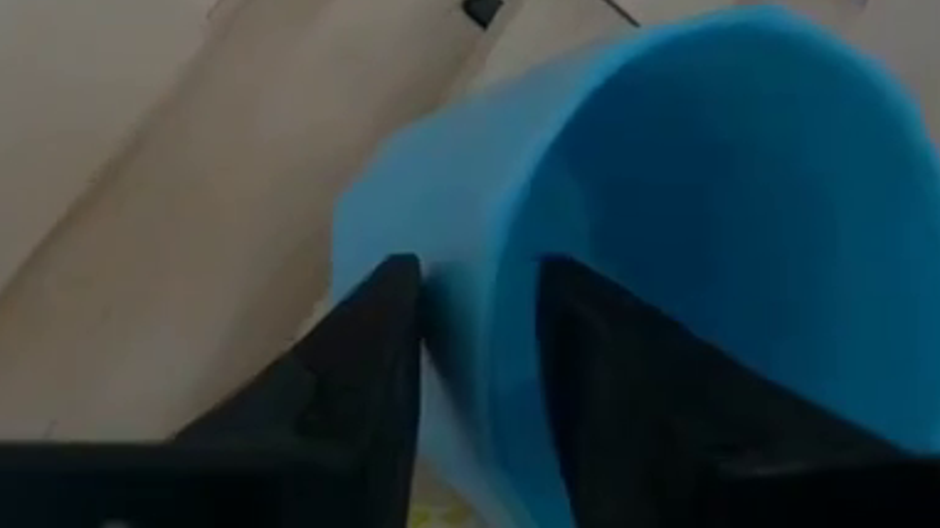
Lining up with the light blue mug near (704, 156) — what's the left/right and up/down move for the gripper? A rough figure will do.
Right: 41 millimetres / up: 7 millimetres

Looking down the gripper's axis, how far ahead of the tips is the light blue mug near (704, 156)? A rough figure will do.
Approx. 38 millimetres

